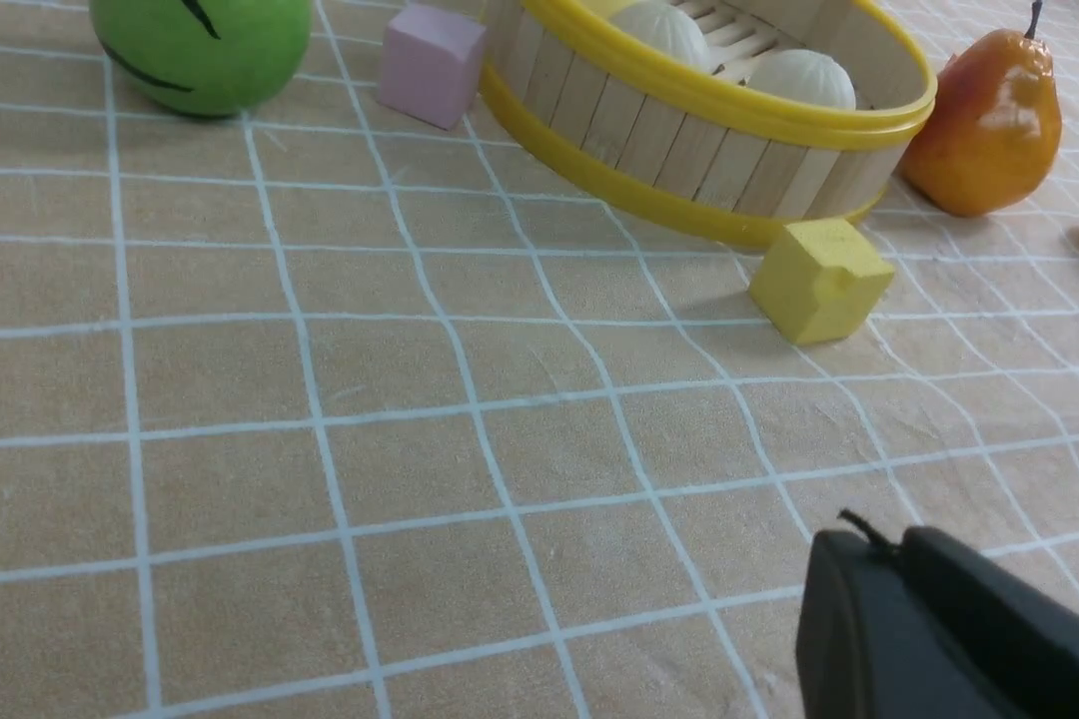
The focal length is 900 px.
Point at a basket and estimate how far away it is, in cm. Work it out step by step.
Pixel: (728, 161)
Edge pixels: (502, 124), (922, 124)
Size in the image = 922 - 502 = 420 px
True size ≈ 18.1 cm
Distance = focal length * true size / size in the image = 900 * 18.1 / 420 = 38.8 cm
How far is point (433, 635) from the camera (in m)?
0.224
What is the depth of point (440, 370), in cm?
28.7
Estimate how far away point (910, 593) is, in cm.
9.8
